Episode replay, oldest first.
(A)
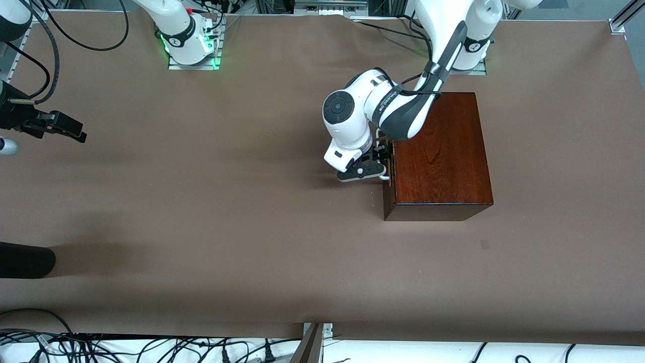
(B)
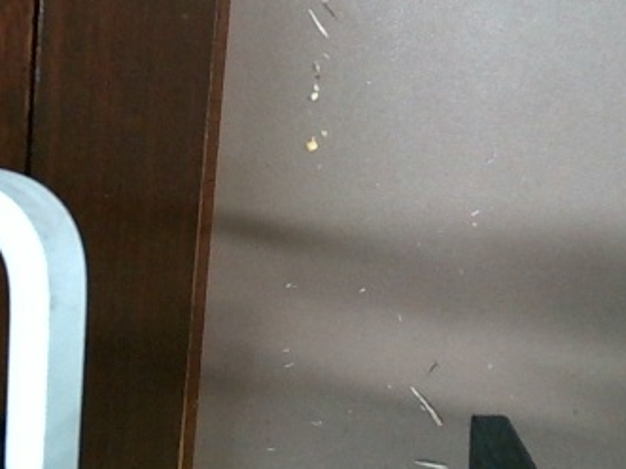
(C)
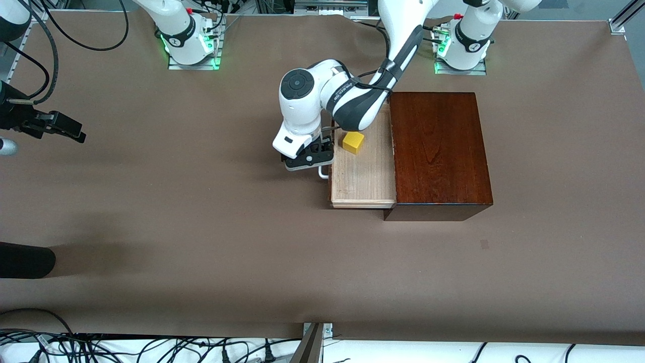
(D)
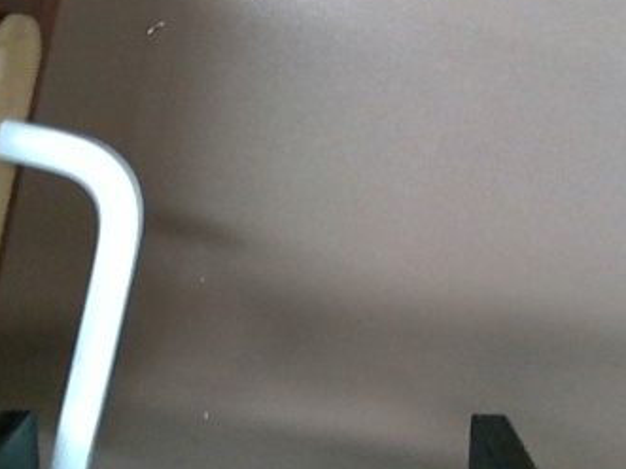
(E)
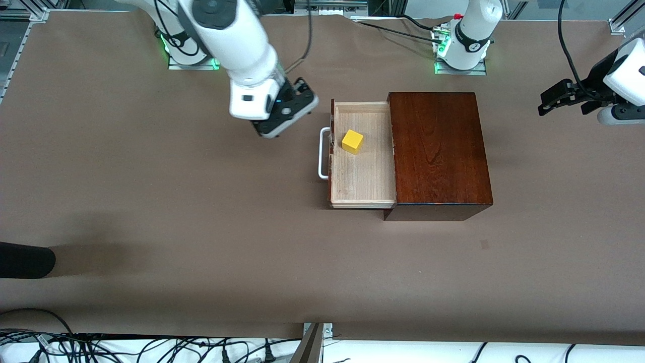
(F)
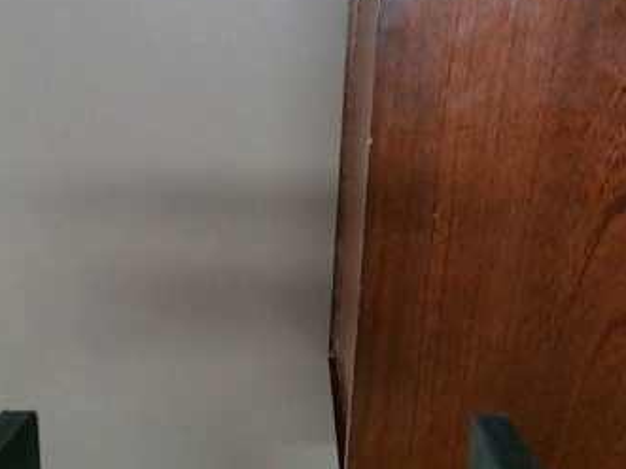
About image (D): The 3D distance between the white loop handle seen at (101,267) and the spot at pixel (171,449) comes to 16.8 cm.
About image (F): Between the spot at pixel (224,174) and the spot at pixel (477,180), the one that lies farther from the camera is the spot at pixel (224,174).
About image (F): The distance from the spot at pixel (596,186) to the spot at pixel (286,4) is 28.2 cm.
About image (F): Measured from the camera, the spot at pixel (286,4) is 55.3 cm away.
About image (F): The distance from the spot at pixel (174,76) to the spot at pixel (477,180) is 28.3 cm.
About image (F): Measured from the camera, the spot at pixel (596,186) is 38.8 cm away.
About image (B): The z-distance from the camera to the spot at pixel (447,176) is 25.5 cm.
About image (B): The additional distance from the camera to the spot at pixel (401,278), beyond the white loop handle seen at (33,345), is 14.3 cm.
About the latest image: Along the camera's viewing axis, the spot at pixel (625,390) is 42.6 cm out.
